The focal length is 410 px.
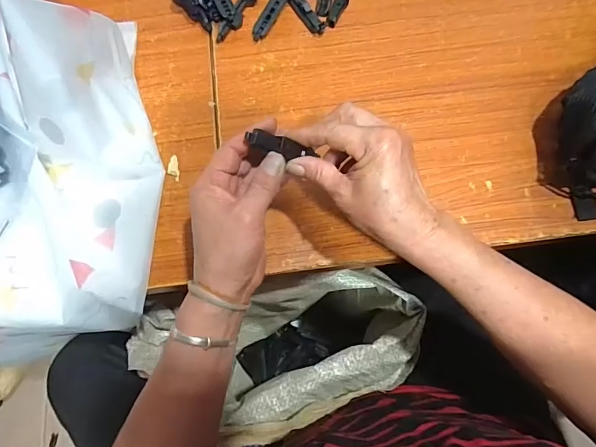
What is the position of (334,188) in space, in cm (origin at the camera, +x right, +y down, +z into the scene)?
(2.9, -2.8, 32.0)

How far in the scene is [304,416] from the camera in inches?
17.78

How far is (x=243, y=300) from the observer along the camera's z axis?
1.084ft

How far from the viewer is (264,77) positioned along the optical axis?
18.53 inches

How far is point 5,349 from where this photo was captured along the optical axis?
1.805 ft

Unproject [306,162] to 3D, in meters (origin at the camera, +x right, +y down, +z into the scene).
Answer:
(0.007, -0.051, 0.338)

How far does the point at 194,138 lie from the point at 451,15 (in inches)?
13.63

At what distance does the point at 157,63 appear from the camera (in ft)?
1.56

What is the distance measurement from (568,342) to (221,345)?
0.825ft

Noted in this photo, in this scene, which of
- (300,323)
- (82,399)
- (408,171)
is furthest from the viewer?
(300,323)

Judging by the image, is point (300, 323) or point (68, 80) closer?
point (68, 80)

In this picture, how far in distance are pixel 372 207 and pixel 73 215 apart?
303 mm

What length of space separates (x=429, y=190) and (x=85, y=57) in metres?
0.37

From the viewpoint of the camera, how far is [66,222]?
41.0 cm

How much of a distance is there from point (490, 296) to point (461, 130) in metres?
0.21

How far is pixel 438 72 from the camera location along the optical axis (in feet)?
1.54

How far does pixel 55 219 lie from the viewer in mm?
409

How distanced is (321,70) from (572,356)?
362mm

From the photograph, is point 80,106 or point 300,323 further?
point 300,323

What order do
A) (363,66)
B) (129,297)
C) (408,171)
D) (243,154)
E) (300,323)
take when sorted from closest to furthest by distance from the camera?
(408,171)
(243,154)
(129,297)
(363,66)
(300,323)

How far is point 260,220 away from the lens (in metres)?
0.32

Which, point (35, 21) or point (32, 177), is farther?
point (32, 177)

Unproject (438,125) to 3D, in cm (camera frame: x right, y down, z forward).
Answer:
(15.6, -10.9, 45.0)
